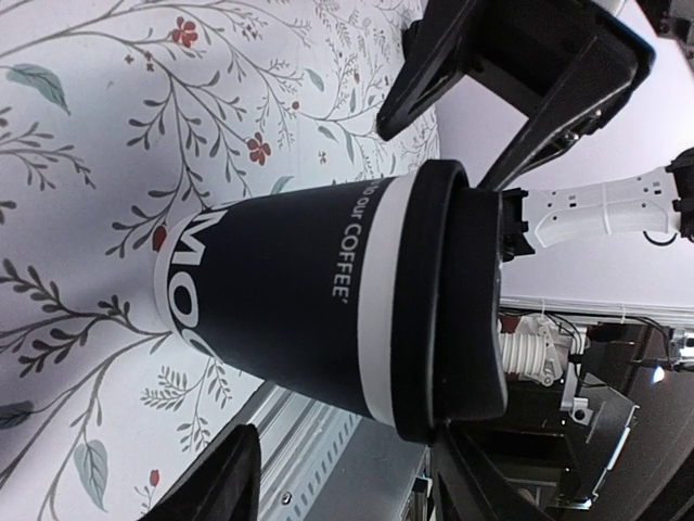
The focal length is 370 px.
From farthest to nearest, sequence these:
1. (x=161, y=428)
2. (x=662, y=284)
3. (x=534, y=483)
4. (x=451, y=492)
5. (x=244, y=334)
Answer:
(x=534, y=483)
(x=662, y=284)
(x=161, y=428)
(x=244, y=334)
(x=451, y=492)

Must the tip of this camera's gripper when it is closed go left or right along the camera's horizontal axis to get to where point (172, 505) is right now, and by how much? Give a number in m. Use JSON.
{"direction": "left", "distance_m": 0.033}

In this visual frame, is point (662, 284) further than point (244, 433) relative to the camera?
Yes

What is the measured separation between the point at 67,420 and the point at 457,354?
0.13m

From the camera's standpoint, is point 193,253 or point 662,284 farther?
point 662,284

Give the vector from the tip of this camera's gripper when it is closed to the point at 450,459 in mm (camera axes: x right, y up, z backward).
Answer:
(26, 2, 15)

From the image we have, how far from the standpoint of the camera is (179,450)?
0.465ft

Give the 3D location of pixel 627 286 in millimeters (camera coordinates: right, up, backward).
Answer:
(583, -64, -607)

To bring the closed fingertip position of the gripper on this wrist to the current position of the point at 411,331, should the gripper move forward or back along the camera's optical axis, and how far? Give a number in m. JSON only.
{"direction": "back", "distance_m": 0.020}

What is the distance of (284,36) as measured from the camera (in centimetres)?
19.8

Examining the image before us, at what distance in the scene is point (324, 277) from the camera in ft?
0.28

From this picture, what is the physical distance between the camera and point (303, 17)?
0.21 metres

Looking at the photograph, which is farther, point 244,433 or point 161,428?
point 161,428

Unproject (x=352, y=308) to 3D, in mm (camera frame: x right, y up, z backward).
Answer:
(2, -12, -80)

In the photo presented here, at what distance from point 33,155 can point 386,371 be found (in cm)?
12.0

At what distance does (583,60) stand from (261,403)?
0.23 meters

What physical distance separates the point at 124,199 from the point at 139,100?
3.9cm

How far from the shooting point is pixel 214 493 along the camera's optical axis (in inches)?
2.45

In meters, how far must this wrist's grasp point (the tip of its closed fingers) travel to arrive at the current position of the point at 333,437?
0.21

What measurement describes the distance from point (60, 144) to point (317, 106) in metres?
0.18

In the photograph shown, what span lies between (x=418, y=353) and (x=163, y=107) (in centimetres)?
13.2

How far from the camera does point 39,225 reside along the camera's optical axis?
89mm

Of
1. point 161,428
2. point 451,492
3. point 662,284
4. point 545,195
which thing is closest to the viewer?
point 451,492

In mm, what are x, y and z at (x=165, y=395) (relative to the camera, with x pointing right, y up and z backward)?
(-76, -60, -137)

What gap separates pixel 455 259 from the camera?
0.249ft

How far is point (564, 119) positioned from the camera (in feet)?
0.35

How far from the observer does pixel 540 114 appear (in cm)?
10.9
